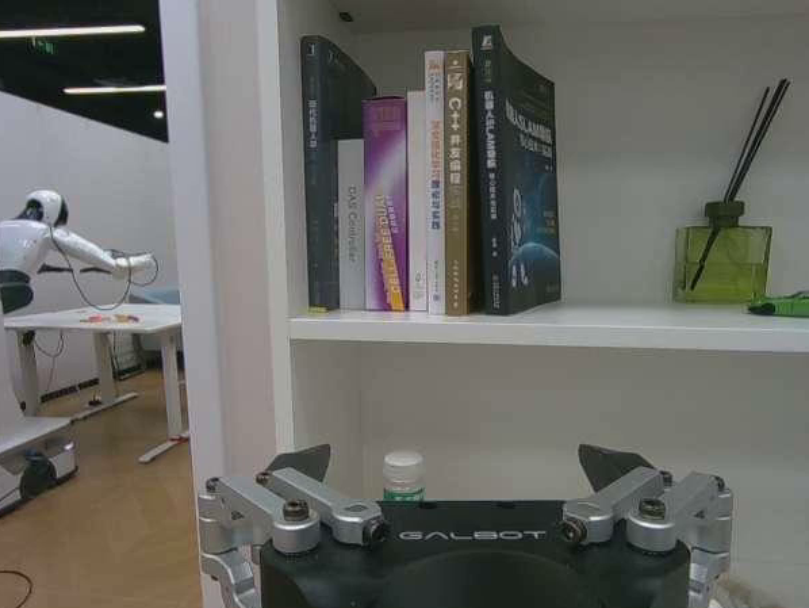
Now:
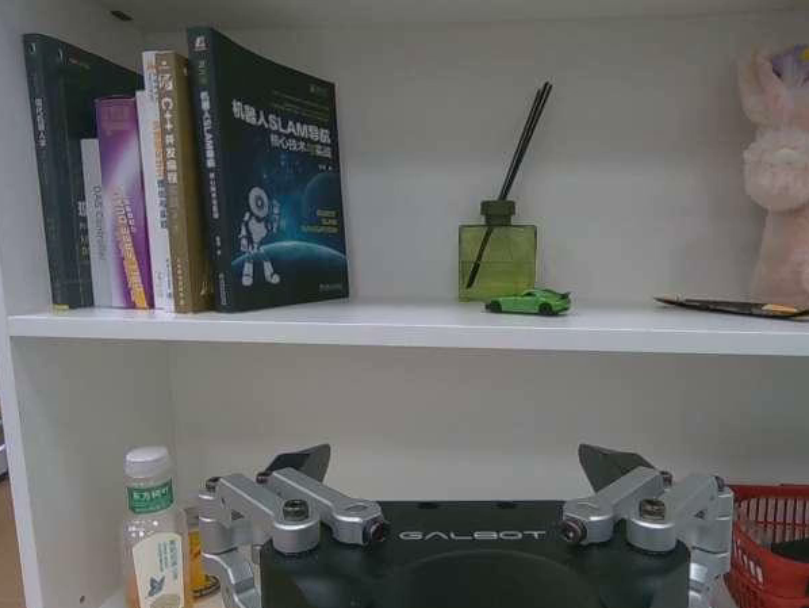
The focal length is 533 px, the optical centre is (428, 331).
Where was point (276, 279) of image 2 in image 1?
[526, 281]
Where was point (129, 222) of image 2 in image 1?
[390, 223]
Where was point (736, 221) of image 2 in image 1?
out of view
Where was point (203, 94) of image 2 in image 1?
[487, 93]
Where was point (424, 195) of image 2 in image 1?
[638, 196]
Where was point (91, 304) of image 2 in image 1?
[338, 306]
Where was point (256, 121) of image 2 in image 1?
[514, 121]
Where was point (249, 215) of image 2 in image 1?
[514, 217]
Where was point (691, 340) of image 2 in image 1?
out of view
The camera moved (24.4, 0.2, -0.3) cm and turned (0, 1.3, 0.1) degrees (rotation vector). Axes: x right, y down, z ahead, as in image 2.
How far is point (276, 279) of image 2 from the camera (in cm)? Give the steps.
Match in image 1: (526, 281)
Lens distortion: small
With the camera's turn undone = (526, 281) rotated by (0, -1.3, -0.1) degrees = (513, 281)
Shift in x = 513 - 276 = 237 px
Pixels from centre = 513 - 428 = 85 px
Depth = (focal length × move right - pixels from centre × move ahead) / shift = (533 × 24.4 - 85 × (-0.3)) / 237 = (13005.2 - (-25.5)) / 237 = 13030.7 / 237 = 55.0 cm
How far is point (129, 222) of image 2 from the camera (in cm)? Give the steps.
Match in image 1: (390, 223)
Lens distortion: small
With the camera's turn undone = (390, 223) rotated by (0, -1.3, -0.1) degrees = (378, 223)
Shift in x = 378 - 129 = 249 px
Pixels from centre = 378 - 428 = -50 px
Depth = (focal length × move right - pixels from centre × move ahead) / shift = (533 × 24.4 - (-50) × (-0.3)) / 249 = (13005.2 - 15) / 249 = 12990.2 / 249 = 52.2 cm
